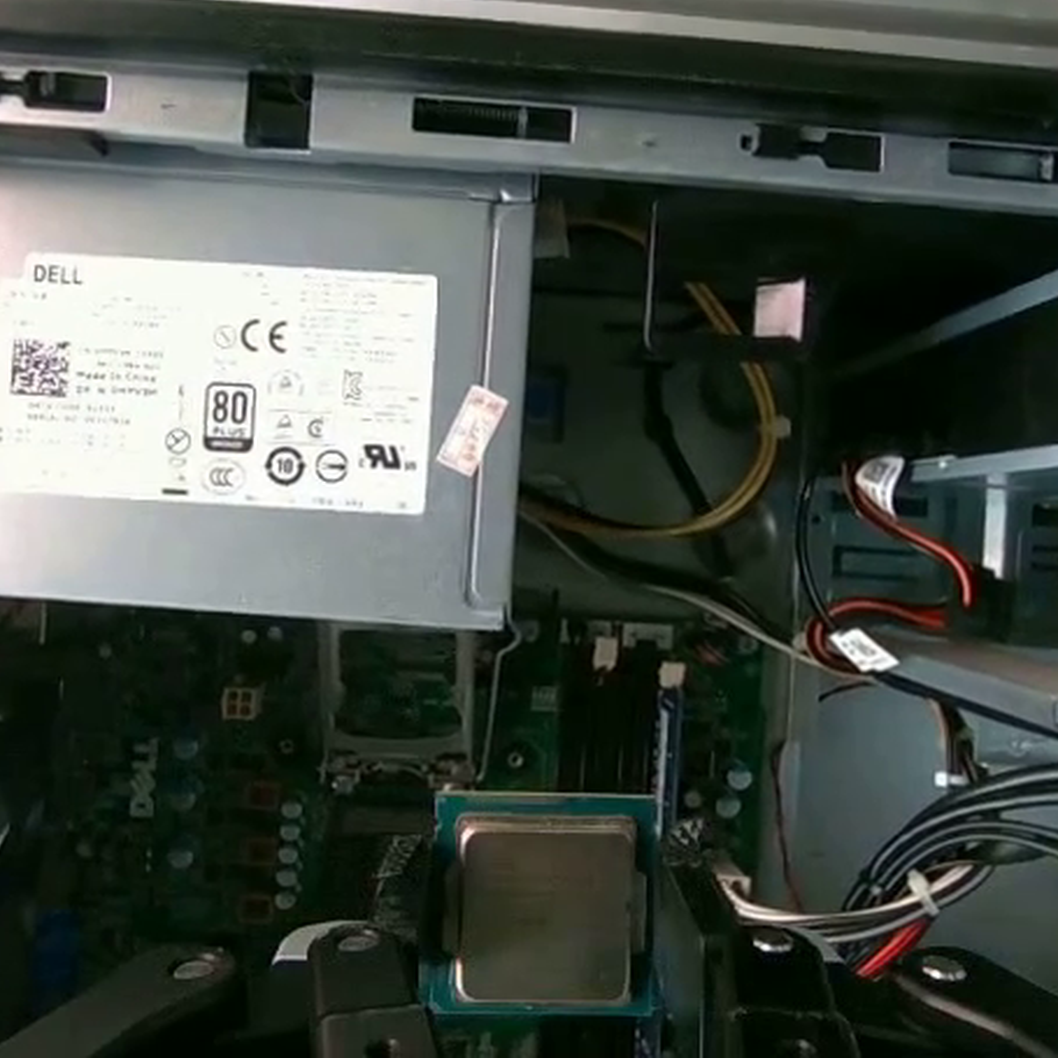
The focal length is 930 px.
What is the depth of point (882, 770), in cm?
31.8
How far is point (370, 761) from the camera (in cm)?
29.7
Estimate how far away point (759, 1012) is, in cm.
9.9
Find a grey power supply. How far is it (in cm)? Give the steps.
Location: (168, 396)
Endpoints: (135, 602), (166, 162)
Apparent size = sqrt((166 - 135)**2 + (602 - 162)**2) = 441 px
Actual size ~ 7.8 cm
Distance from the camera = focal length * actual size / apparent size = 930 * 7.8 / 441 = 16.4 cm
